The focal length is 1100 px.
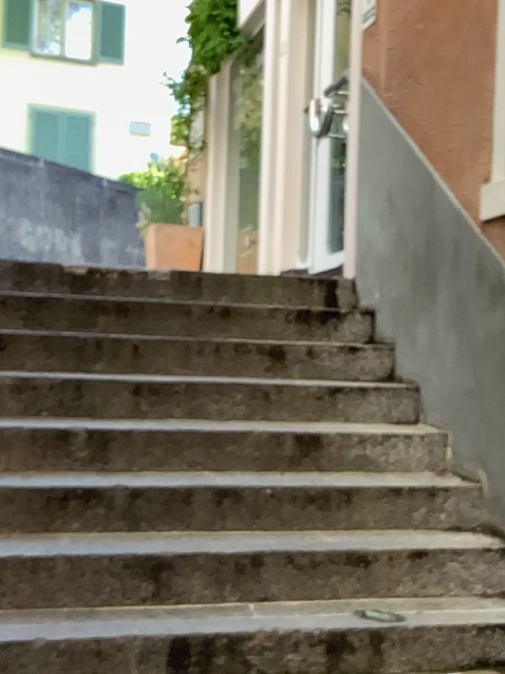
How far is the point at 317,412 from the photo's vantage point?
434 centimetres

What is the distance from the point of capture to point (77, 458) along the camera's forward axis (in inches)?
155

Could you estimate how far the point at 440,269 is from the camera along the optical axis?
14.0ft

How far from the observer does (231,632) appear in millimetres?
3102

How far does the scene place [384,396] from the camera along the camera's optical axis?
4504 millimetres

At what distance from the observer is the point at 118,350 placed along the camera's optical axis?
4590mm

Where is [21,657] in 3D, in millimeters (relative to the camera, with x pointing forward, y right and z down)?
(2953, -608, 847)

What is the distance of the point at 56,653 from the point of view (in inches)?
118

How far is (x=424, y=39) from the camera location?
15.1ft

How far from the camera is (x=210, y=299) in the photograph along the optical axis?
5.01 meters

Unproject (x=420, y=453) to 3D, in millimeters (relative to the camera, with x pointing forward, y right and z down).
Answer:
(4133, 636, 441)

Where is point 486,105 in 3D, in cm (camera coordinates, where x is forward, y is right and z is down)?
(391, 84, -83)
